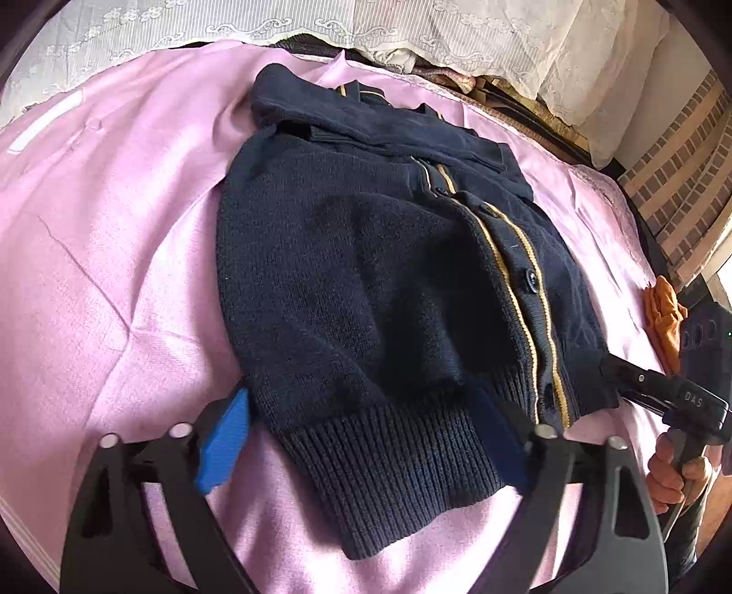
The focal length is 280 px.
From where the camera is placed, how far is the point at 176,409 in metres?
0.09

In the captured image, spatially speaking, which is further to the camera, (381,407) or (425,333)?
(425,333)

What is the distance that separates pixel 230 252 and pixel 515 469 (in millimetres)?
144

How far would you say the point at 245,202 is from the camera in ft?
0.47

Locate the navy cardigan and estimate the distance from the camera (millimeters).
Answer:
(348, 283), 138 millimeters

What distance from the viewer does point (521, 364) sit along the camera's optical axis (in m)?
0.11

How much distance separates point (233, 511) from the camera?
7.4cm

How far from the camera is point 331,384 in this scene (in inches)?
4.11

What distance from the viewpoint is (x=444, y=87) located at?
0.50 m

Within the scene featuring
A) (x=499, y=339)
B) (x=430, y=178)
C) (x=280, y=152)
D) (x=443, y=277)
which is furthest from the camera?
(x=430, y=178)

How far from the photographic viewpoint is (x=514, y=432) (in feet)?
0.23

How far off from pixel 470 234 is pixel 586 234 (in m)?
0.36

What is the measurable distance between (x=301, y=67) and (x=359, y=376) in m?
0.47

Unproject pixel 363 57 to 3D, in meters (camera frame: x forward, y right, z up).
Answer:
(0.448, 0.002, 0.534)

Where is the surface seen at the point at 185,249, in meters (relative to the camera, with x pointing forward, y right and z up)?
(0.118, -0.088, 0.025)

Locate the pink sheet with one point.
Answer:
(115, 283)

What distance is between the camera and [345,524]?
75 mm

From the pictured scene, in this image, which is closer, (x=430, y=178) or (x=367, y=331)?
(x=367, y=331)

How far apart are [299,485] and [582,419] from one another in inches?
7.08
